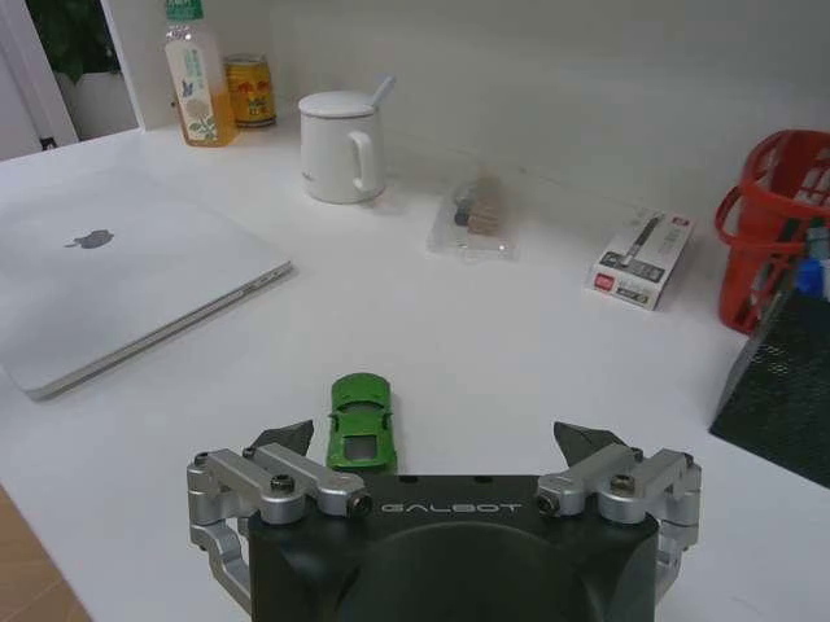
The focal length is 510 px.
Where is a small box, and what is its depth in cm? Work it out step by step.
Location: (632, 271)
Endpoints: (612, 240), (672, 269)
Apparent span = √((672 − 612)² + (269 − 240)²) = 67 px
Actual span ≈ 5.7 cm
Depth = focal length × actual span / apparent span = 510 × 5.7 / 67 = 43.4 cm
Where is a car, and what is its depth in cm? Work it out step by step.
Location: (361, 441)
Endpoints: (332, 423), (391, 423)
Apparent span = 391 − 332 = 59 px
Actual span ≈ 3.3 cm
Depth = focal length × actual span / apparent span = 510 × 3.3 / 59 = 28.5 cm
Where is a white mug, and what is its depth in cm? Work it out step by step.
Location: (341, 143)
Endpoints: (341, 92), (344, 202)
Apparent span = √((344 − 341)² + (202 − 92)²) = 110 px
Actual span ≈ 11.3 cm
Depth = focal length × actual span / apparent span = 510 × 11.3 / 110 = 52.4 cm
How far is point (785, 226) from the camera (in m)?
0.328
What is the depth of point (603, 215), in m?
0.544
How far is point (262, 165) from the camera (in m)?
0.626
